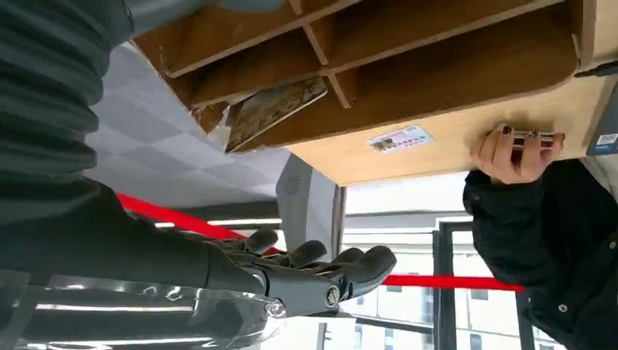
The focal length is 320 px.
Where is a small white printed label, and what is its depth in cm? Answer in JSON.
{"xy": [410, 136], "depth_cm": 44.8}
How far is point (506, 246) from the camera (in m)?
0.551
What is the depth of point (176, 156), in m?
2.690
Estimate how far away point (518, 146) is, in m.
0.376
